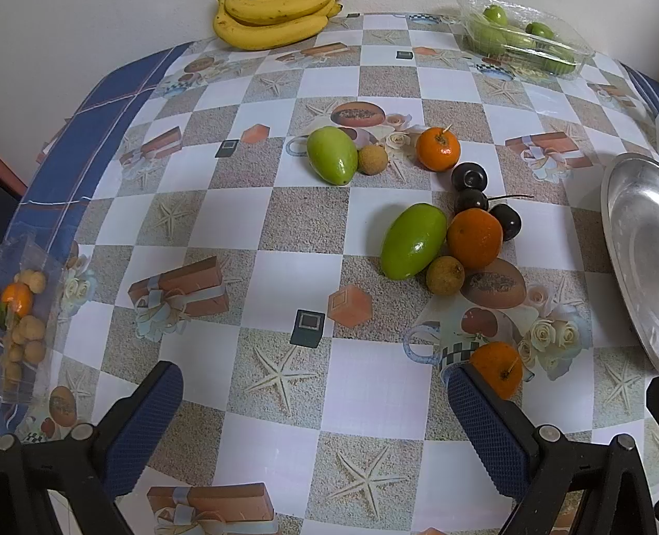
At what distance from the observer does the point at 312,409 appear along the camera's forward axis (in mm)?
189

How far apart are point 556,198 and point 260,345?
0.273 metres

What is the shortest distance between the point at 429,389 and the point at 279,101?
311 mm

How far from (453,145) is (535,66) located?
25.7 cm

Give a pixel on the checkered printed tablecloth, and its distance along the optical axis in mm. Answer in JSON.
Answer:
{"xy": [375, 383], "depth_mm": 191}

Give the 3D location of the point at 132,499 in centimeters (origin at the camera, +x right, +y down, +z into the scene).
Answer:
(-15.0, 18.2, 16.4)

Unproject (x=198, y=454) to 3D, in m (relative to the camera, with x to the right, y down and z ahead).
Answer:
(-0.089, 0.130, 0.182)

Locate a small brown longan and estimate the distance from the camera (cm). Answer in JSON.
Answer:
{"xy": [445, 275], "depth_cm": 19.1}

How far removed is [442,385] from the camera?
18.4 cm

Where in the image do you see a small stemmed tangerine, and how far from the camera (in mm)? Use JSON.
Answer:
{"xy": [438, 148], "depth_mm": 226}

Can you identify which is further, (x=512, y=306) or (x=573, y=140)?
(x=573, y=140)

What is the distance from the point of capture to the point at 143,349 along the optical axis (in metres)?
0.221

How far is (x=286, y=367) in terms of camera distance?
0.665 feet

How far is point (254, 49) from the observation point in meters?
0.377

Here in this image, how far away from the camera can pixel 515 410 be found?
74 mm

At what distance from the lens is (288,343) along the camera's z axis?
0.209 meters

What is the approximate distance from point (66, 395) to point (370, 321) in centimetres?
28.9

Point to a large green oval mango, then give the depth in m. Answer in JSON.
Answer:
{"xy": [413, 241], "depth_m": 0.196}

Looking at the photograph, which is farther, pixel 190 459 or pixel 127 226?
pixel 127 226

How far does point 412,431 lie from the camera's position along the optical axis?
0.575ft

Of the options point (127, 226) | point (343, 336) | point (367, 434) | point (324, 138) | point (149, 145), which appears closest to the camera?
point (367, 434)
